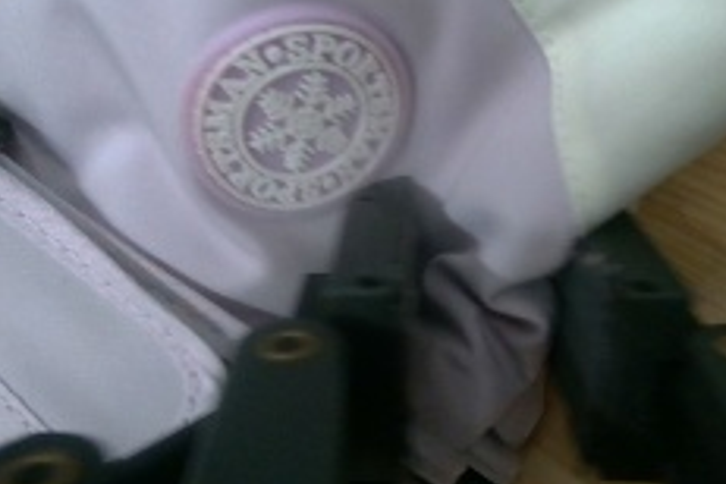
What does the round snowflake badge measure across?
Options: 1.8 centimetres | 1.1 centimetres | 2.9 centimetres | 4.6 centimetres
Answer:
2.9 centimetres
what depth is the round snowflake badge at
Options: 4.7 centimetres | 9.2 centimetres
Answer:
9.2 centimetres
